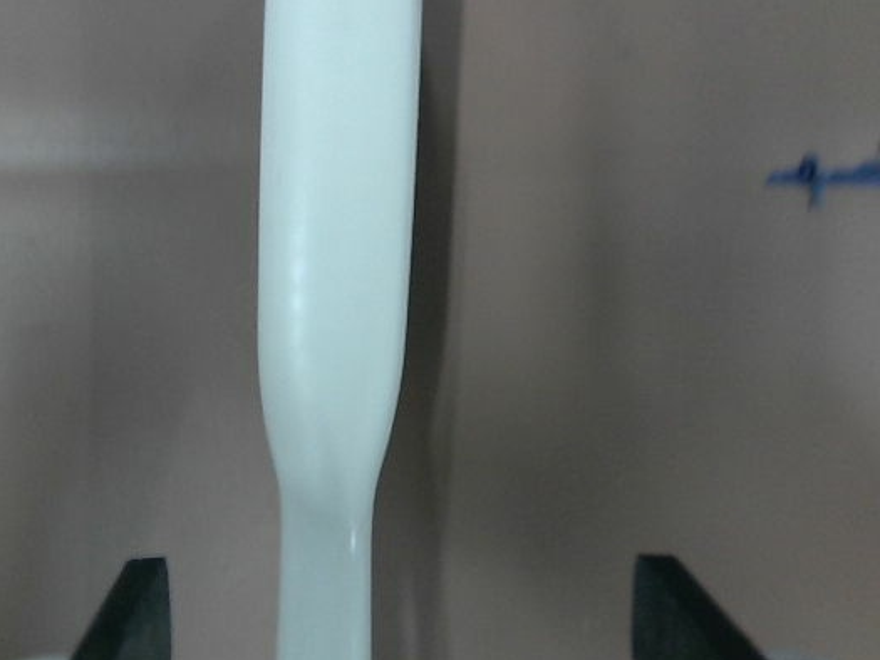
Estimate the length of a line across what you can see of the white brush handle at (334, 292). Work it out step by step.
True span ≈ 3.6 cm
Opposite edges: (259, 289), (408, 295)
Span in pixels = √((408 − 259)² + (295 − 289)²) = 149 px
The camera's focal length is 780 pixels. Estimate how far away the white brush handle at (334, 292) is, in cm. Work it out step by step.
Distance = focal length × true span ÷ span in pixels = 780 × 3.6 ÷ 149 = 18.8 cm
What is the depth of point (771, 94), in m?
0.240
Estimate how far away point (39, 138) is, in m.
0.229
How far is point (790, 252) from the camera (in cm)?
24.5
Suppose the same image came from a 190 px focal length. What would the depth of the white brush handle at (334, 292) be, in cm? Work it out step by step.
Distance = focal length × true span ÷ span in pixels = 190 × 3.6 ÷ 149 = 4.6 cm
